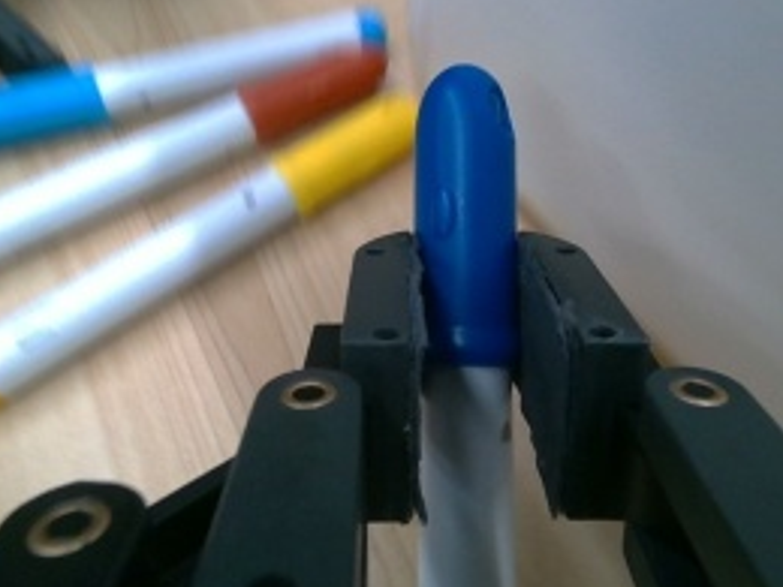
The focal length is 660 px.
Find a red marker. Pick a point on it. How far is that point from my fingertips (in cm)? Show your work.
Where the fingertips would meet: at (463, 279), depth: about 11.2 cm
Red marker: at (10, 221), depth: about 16.5 cm
Forward = object depth - fingertip depth = 16.5 - 11.2 = 5.3 cm
Right of the fingertips: about -11.1 cm
Down from the fingertips: about -1.2 cm
Straight-line distance = sqrt(forward^2 + right^2 + down^2) = sqrt(5.3^2 + (-11.1)^2 + (-1.2)^2) = 12.4 cm
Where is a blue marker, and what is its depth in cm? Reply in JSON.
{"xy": [468, 212], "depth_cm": 9.7}
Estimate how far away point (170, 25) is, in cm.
23.1
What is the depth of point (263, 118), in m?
0.187
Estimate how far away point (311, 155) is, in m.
0.178
